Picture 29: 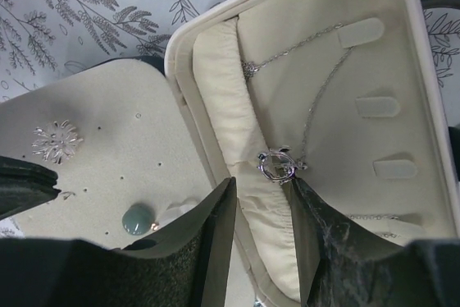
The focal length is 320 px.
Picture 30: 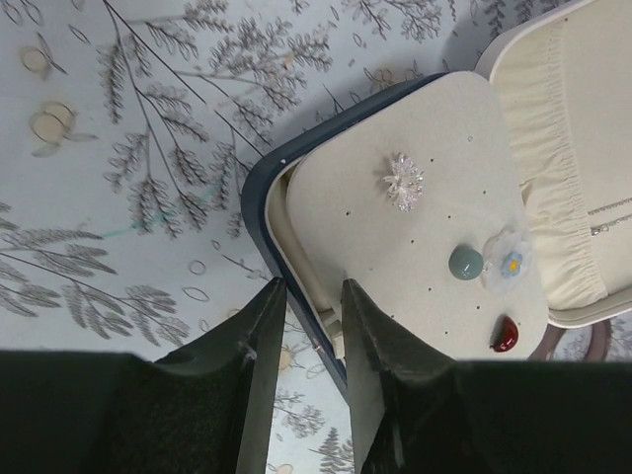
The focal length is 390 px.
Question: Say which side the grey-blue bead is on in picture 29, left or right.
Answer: left

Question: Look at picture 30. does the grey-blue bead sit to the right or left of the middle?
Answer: right

